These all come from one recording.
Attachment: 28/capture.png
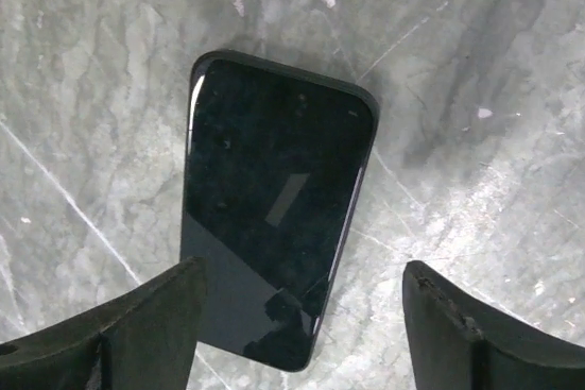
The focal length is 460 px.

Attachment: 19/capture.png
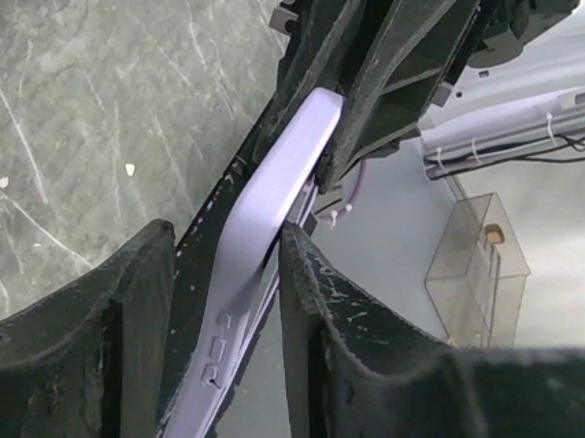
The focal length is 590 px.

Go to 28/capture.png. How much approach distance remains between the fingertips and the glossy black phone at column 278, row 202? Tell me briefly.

I'd say 0.041m.

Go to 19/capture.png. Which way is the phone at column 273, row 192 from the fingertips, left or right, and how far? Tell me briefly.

0.012m right.

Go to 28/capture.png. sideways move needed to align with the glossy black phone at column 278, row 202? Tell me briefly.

Looks like 0.012m left.

